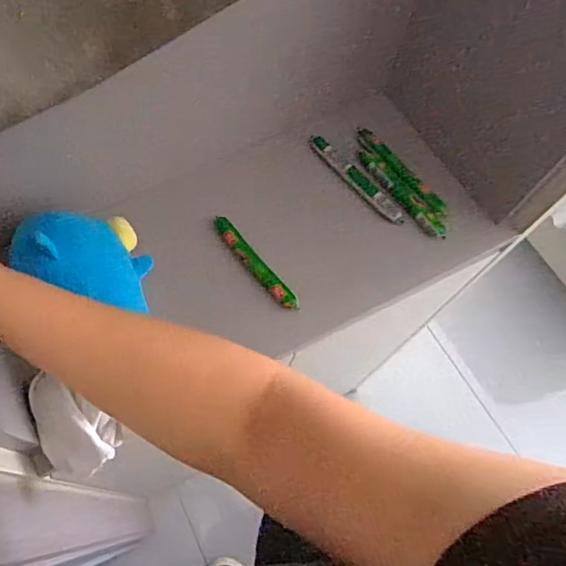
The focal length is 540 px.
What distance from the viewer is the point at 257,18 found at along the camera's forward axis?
0.616 m

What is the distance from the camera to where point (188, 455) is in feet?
1.177

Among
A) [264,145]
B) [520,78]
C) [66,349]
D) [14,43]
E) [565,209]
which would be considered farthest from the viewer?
[565,209]

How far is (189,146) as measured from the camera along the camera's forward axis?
26.08 inches

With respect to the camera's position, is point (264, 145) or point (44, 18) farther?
point (264, 145)

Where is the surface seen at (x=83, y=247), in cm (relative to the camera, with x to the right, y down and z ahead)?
(-19.5, -3.5, 49.6)

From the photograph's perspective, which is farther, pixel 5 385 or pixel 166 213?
pixel 166 213

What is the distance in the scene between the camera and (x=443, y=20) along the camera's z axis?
609 mm

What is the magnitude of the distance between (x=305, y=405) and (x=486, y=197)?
17.36 inches

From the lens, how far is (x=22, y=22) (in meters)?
0.289

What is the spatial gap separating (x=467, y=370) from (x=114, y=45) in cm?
205.3

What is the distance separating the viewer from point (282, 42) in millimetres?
631

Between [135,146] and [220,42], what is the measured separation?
0.536 feet

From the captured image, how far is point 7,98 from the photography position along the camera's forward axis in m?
0.312

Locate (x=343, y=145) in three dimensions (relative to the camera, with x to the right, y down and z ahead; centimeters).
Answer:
(7.0, -17.3, 67.7)

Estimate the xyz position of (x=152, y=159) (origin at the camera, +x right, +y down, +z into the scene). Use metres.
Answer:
(-0.170, -0.160, 0.663)

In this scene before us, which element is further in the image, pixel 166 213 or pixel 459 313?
pixel 459 313

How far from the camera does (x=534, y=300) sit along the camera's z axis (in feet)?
5.576

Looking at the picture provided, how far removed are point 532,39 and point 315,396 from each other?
424 mm

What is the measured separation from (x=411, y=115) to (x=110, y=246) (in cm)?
41.0

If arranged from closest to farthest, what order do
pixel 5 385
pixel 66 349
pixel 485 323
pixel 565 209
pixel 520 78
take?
pixel 66 349 < pixel 5 385 < pixel 520 78 < pixel 565 209 < pixel 485 323

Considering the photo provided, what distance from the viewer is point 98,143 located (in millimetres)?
642

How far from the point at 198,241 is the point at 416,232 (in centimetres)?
26.4
